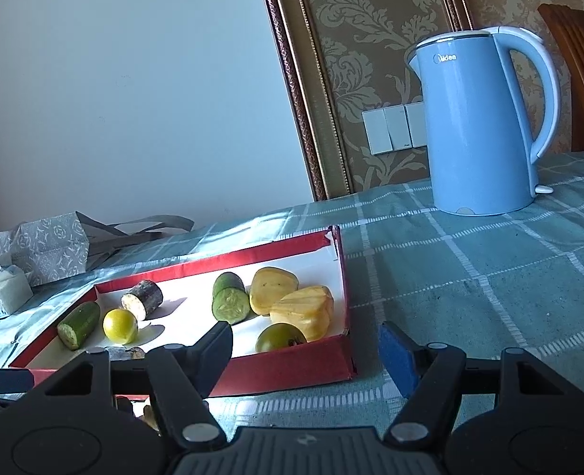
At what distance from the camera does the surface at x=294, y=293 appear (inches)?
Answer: about 10.9 in
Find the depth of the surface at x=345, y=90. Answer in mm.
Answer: about 658 mm
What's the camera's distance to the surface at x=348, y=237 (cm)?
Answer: about 44.2 cm
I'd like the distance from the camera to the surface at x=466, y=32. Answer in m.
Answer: about 0.340 m
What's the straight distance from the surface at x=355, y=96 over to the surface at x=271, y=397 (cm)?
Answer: about 60.8 cm
